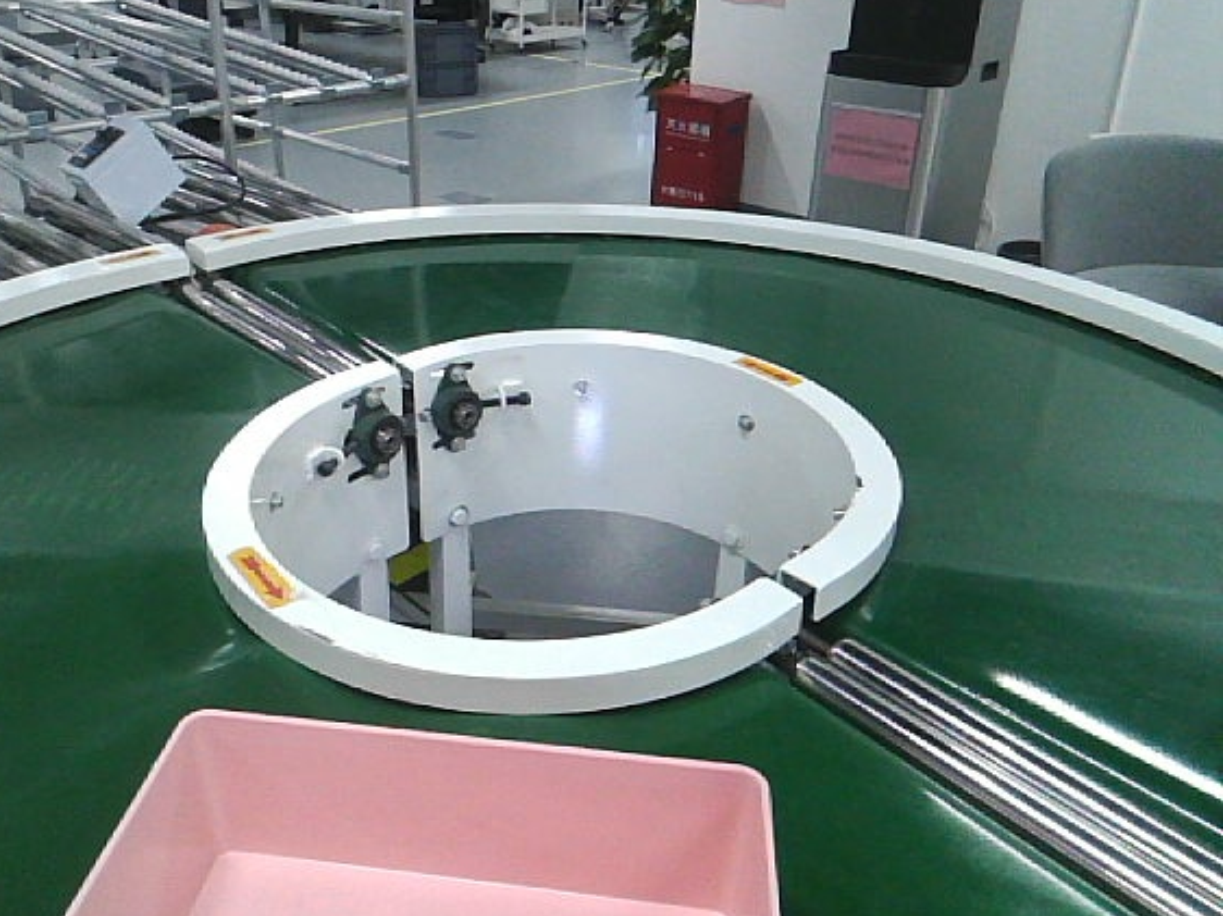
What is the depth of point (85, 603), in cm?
87.2
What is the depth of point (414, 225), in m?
1.69
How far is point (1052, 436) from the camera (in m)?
1.14
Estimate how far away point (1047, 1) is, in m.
3.31
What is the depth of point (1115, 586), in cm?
88.2
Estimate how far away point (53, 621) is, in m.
0.85
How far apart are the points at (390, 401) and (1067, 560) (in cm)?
67.7
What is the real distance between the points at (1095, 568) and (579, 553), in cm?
147.1
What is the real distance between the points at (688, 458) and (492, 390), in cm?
24.3
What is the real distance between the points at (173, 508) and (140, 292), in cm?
63.0
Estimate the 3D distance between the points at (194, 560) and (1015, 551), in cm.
71.2
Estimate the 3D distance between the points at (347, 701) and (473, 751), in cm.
20.4
